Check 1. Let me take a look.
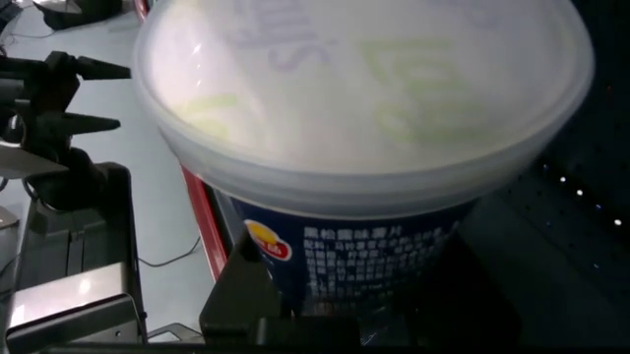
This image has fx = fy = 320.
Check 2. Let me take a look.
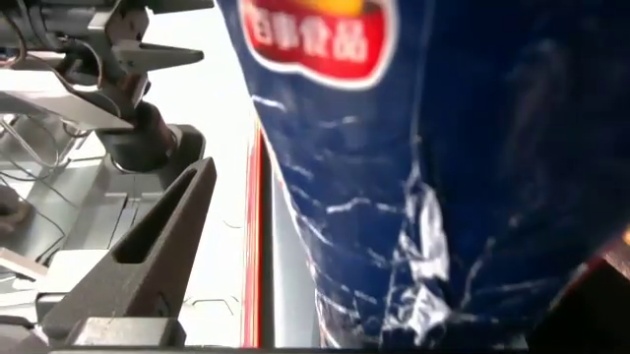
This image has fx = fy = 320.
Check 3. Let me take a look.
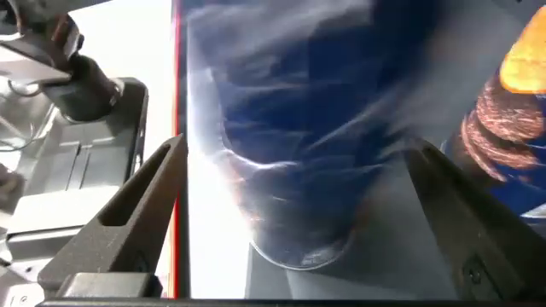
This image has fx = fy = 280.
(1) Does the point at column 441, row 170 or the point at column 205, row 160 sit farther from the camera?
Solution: That's the point at column 205, row 160.
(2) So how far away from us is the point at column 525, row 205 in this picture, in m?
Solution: Depth: 0.13 m.
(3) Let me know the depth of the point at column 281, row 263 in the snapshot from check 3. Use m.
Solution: Approximately 0.16 m.
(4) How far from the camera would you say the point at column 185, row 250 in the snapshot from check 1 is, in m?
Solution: It's roughly 1.23 m from the lens.
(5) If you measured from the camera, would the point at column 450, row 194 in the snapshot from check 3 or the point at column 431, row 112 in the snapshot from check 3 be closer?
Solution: The point at column 450, row 194 in the snapshot from check 3, by the look of it.
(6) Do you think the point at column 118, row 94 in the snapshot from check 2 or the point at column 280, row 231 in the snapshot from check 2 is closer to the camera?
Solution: The point at column 280, row 231 in the snapshot from check 2, I think.
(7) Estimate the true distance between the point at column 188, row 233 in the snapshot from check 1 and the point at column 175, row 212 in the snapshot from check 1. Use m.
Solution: They're about 0.12 m apart.
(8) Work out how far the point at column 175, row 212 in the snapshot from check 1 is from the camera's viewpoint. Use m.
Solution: Looks like 1.33 m.
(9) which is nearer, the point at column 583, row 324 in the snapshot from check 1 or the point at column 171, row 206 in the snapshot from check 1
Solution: The point at column 583, row 324 in the snapshot from check 1 is nearer the lens.
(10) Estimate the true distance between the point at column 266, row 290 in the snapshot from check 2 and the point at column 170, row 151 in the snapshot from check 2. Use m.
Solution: Roughly 0.33 m.
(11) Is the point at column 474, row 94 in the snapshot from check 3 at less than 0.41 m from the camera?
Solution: Yep.
